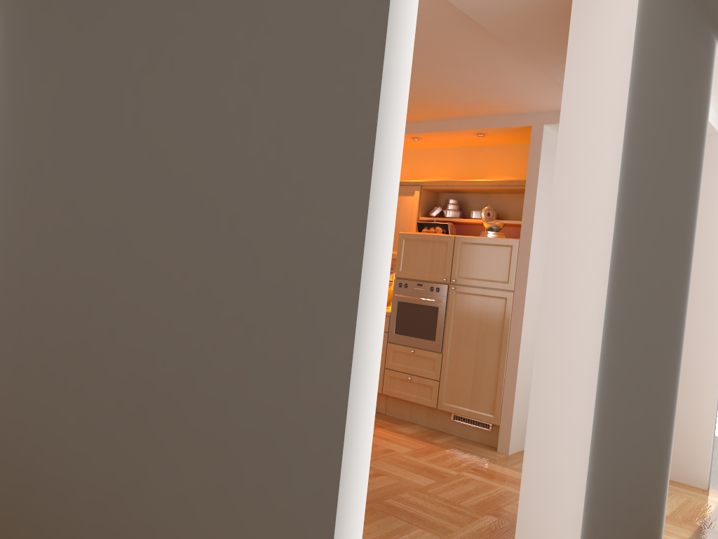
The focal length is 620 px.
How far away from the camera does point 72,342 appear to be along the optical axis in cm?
215

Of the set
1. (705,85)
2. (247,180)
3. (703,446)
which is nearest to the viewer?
(247,180)

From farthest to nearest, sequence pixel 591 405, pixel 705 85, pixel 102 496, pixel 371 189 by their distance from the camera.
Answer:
pixel 705 85
pixel 591 405
pixel 102 496
pixel 371 189

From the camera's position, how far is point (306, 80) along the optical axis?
1482 millimetres

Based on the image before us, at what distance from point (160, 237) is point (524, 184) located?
3978 mm

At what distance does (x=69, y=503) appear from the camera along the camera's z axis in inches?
82.6

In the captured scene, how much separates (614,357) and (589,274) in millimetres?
355

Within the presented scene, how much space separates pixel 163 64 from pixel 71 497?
57.1 inches

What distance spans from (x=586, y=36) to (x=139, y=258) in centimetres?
182

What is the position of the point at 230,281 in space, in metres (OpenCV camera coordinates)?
(-0.34, 0.03, 1.62)

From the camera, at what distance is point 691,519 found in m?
3.88

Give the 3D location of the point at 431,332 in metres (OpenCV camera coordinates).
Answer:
(0.63, 0.55, 5.42)

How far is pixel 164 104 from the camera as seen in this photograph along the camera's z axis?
1.87m

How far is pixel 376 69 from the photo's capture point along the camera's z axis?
134cm

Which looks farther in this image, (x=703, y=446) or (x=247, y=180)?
(x=703, y=446)

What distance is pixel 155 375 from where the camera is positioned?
5.96 feet

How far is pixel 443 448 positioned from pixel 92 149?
143 inches

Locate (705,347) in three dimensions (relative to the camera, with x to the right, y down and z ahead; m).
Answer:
(2.55, 0.57, 4.58)

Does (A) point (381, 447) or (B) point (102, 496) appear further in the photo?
(A) point (381, 447)

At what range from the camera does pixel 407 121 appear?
5.63 metres

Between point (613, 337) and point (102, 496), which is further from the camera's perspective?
point (613, 337)

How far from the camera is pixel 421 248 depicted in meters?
5.54

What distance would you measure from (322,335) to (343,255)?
0.19m
